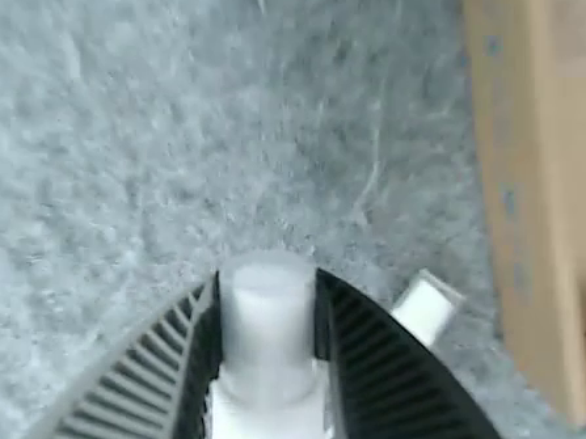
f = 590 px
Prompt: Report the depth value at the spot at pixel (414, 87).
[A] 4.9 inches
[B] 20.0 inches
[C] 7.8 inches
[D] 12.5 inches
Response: [C] 7.8 inches

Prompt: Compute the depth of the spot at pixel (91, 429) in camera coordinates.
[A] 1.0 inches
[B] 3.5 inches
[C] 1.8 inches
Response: [B] 3.5 inches

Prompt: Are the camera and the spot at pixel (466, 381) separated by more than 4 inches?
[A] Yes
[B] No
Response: [A] Yes

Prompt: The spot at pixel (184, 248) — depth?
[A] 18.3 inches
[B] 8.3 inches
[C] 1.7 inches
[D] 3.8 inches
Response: [B] 8.3 inches

